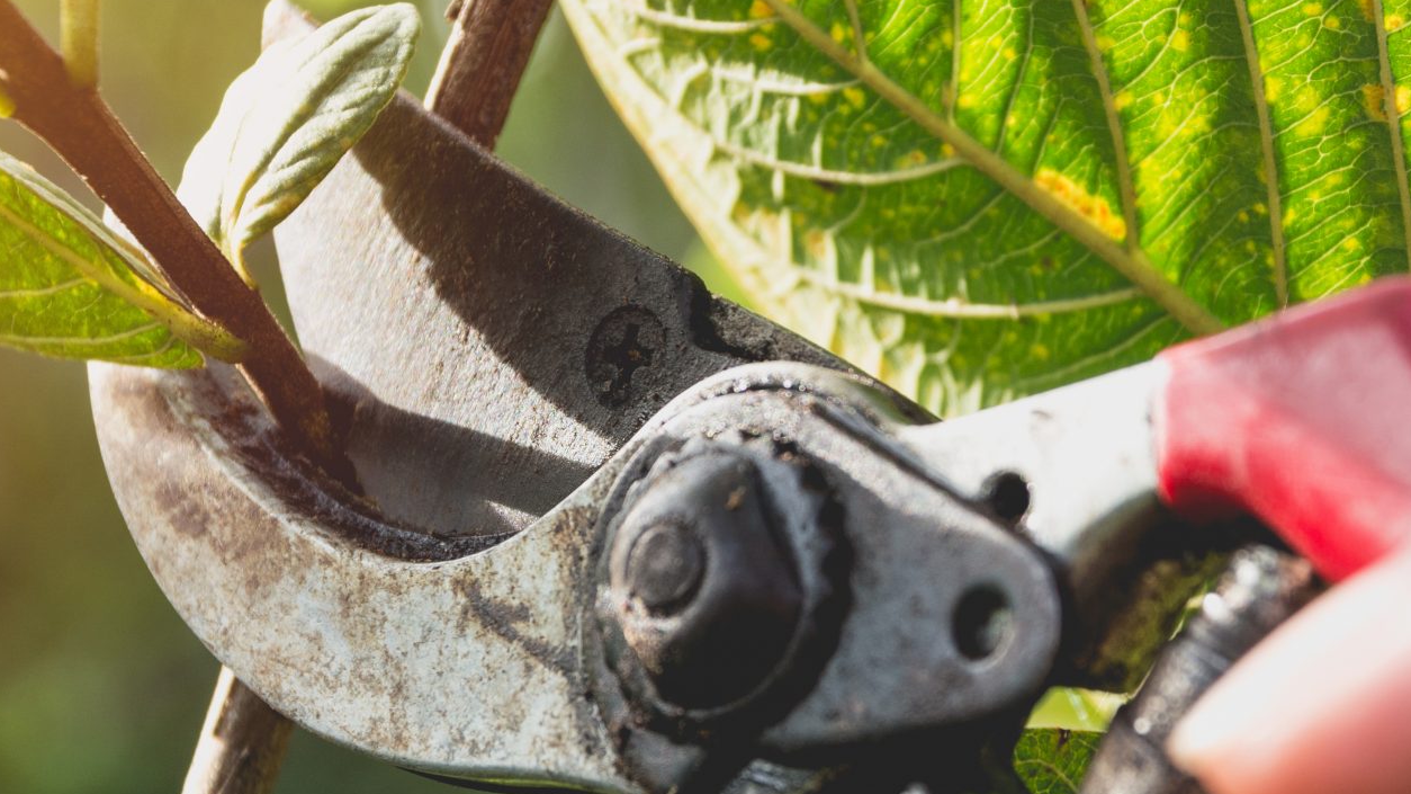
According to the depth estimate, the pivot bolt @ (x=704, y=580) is 164 mm from the camera.
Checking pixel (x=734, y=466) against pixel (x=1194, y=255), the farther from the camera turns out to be pixel (x=1194, y=255).
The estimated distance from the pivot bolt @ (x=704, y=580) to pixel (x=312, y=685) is 34 mm.
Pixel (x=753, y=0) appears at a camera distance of 190 mm.
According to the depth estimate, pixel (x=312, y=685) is 184 mm from the camera.
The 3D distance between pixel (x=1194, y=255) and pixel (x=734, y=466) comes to 45 mm.
